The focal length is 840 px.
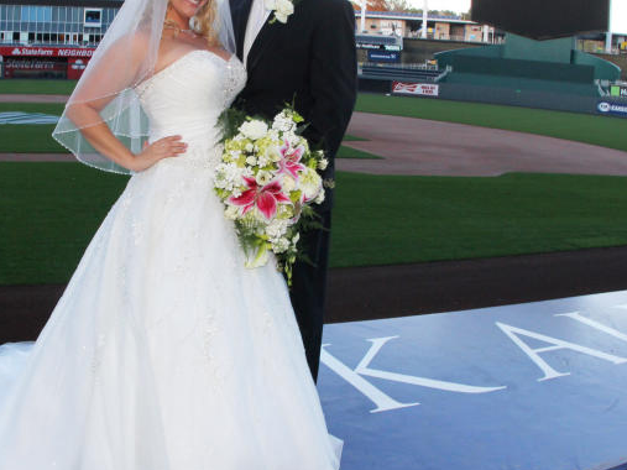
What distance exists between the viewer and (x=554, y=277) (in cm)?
901

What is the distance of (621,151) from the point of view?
24.6m

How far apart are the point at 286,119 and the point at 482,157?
1813 cm

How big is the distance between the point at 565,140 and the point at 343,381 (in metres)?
23.9

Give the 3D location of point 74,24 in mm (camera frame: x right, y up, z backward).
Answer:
(-22350, 19767, -76731)

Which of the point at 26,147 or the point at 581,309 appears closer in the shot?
the point at 581,309

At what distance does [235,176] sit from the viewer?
3225mm

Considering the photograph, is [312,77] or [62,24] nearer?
[312,77]

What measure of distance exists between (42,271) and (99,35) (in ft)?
236

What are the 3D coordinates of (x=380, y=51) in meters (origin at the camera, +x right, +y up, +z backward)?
(5.09, 14.13, -64.84)

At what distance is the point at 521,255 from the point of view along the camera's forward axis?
9955 millimetres

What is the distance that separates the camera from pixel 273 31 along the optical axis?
3546 mm

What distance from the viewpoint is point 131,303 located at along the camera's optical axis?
10.5ft

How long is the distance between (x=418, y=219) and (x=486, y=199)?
2670mm

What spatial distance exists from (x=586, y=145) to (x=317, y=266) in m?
23.5

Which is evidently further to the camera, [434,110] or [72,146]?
[434,110]

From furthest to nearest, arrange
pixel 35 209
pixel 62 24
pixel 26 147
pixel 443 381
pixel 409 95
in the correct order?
pixel 62 24, pixel 409 95, pixel 26 147, pixel 35 209, pixel 443 381

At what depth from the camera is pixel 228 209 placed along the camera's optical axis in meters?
3.28

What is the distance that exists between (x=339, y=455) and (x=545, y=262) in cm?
649

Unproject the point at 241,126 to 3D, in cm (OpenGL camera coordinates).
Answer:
(-28, 43, -328)

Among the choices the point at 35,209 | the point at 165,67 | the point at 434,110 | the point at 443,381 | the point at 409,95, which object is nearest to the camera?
the point at 165,67

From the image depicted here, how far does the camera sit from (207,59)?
130 inches

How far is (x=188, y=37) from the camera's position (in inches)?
134
